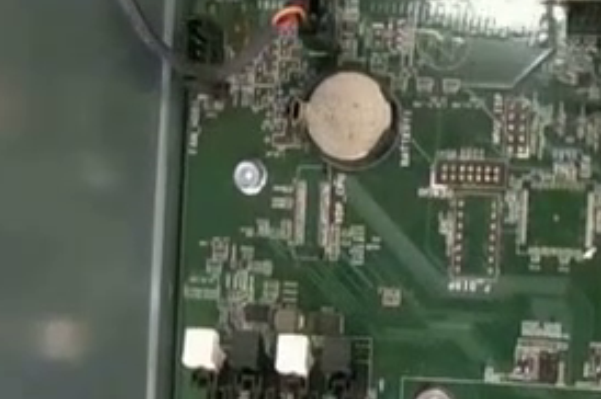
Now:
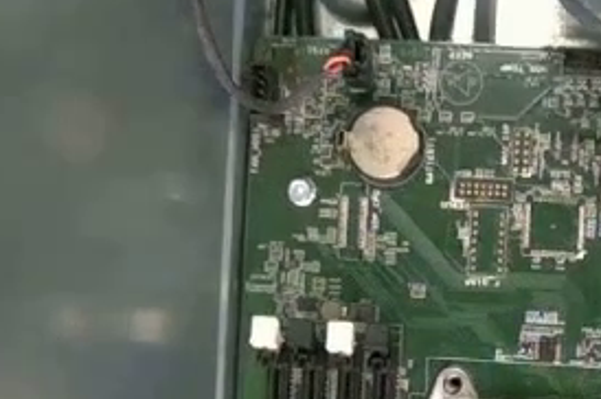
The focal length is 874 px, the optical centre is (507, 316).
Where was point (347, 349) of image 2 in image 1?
[301, 369]
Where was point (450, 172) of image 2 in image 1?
[430, 152]
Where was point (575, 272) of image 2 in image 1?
[582, 275]
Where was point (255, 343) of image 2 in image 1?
[189, 361]
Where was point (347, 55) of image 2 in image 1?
[300, 6]
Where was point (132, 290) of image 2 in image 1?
[12, 298]
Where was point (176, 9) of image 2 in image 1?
out of view
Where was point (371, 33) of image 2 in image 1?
out of view
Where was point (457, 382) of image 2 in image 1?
out of view
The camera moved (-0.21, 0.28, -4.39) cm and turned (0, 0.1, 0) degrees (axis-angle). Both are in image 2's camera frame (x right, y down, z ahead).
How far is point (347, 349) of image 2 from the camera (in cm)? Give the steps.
Match in image 1: (301, 369)
Lens distortion: small
Corrected for the turn = (301, 369) rotated by (0, -0.1, 0) degrees = (299, 369)
Disparity in x = 299 - 347 = -48 px
Pixels from centre = 299 - 507 = -208 px
Depth = (focal length × move right - pixels from centre × move ahead) / disparity = (874 × (-0.21) - (-208) × (-4.39)) / (-48) = (-183.54 - 913.12) / (-48) = -1096.66 / (-48) = 22.8 cm
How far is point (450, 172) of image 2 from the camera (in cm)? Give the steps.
Match in image 1: (430, 152)
Lens distortion: small
Corrected for the turn = (430, 152) rotated by (0, -0.1, 0) degrees = (428, 152)
Disparity in x = 428 - 450 = -22 px
Pixels from centre = 428 - 507 = -79 px
Depth = (focal length × move right - pixels from centre × move ahead) / disparity = (874 × (-0.21) - (-79) × (-4.39)) / (-22) = (-183.54 - 346.81) / (-22) = -530.35 / (-22) = 24.1 cm
